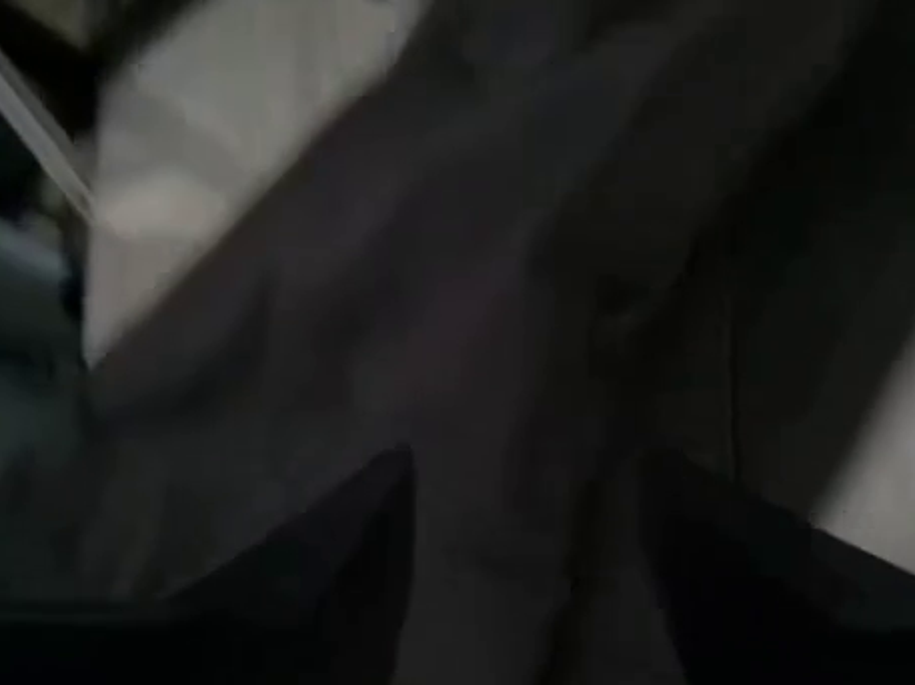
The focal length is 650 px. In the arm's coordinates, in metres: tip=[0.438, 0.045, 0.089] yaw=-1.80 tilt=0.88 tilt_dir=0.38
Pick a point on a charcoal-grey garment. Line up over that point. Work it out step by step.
Charcoal-grey garment: at (563, 269)
Where the gripper would land: (677, 514)
Offset right in the picture ~ -0.026 m
Offset up in the picture ~ 0.078 m
Picture right, in the arm's axes = (cos(yaw), sin(yaw)) = (cos(-1.80), sin(-1.80)) = (-0.227, -0.974)
Picture up, in the arm's axes = (-sin(yaw), cos(yaw)) = (0.974, -0.227)
Move = offset right * picture right + offset up * picture up = -0.026 * (-0.227, -0.974) + 0.078 * (0.974, -0.227) = (0.082, 0.008) m
Target = tip + move = (0.438, 0.045) + (0.082, 0.008) = (0.520, 0.053) m
Length of the move = sqrt(0.082**2 + 0.008**2) = 0.082 m
Lined up before the move (within 0.02 m)? 0.082 >= 0.02, so no
